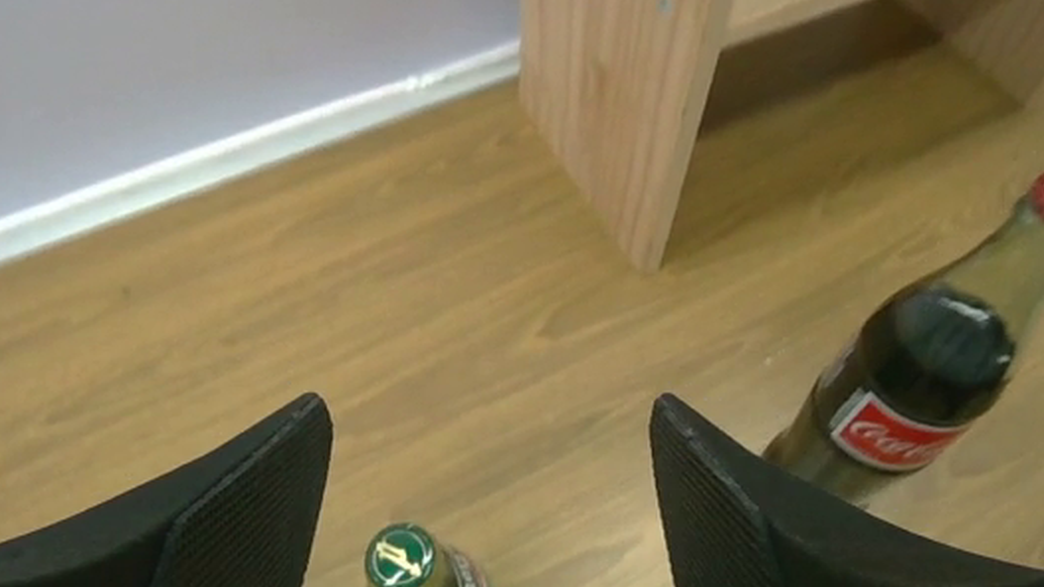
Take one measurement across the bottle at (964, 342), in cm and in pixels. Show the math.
Actual size ≈ 5.2 cm
Edges: (908, 286), (1005, 383)
Apparent size = √((1005 − 908)² + (383 − 286)²) = 137 px
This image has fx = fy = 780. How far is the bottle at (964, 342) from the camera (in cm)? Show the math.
Distance from the camera = focal length × actual size / apparent size = 780 × 5.2 / 137 = 29.6 cm
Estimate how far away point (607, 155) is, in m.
0.534
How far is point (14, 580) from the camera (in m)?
0.063
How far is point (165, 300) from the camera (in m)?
0.550
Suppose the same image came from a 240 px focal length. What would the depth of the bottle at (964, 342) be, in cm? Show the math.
Distance from the camera = focal length × actual size / apparent size = 240 × 5.2 / 137 = 9.1 cm
